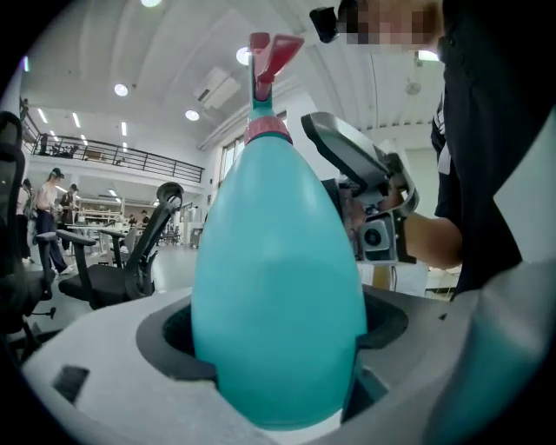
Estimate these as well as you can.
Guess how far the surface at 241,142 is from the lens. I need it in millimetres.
3889 mm.

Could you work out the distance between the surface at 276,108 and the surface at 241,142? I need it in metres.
1.999 m.

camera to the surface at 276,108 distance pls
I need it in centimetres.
229.7 cm.

